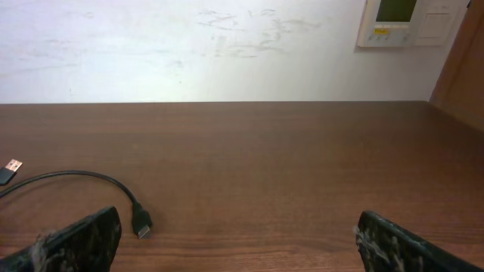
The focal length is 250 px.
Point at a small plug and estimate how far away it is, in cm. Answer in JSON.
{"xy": [141, 222], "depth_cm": 28.6}
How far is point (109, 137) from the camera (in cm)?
47.7
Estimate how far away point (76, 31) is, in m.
0.534
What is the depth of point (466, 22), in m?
0.566
